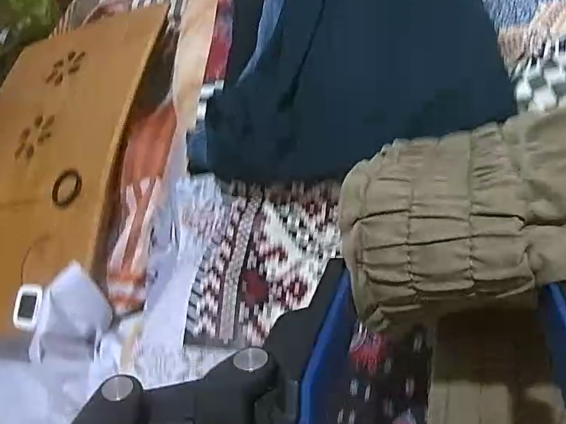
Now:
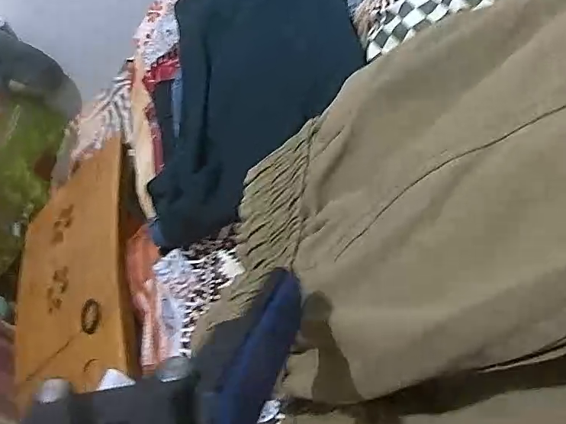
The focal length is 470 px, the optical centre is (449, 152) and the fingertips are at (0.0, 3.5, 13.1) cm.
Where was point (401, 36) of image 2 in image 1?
[562, 93]
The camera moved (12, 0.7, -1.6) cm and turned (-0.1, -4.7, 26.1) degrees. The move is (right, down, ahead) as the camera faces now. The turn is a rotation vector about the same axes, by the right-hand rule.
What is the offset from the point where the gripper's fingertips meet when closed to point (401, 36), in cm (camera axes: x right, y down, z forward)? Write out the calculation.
Match in image 1: (562, 93)
Lens distortion: small
Without the rotation = (562, 93) rotated by (0.1, 4.7, -26.1) degrees = (564, 38)
Disparity in x = 564 − 401 = 163 px
Pixels from centre = 564 − 449 = 115 px
Depth = (focal length × move right − pixels from centre × move ahead) / disparity = (470 × 12 − 115 × (-1.6)) / 163 = (5640 − (-184)) / 163 = 5824 / 163 = 35.7 cm
Right of the camera ≈ -3.7 cm
Down from the camera ≈ -9.1 cm
From the fingertips = (right, down, depth) − fingertips = (-3.7, -9.1, 35.7) − (0.0, 3.5, 13.1) = (-3.7, -12.6, 22.6) cm
Between the fingers? no
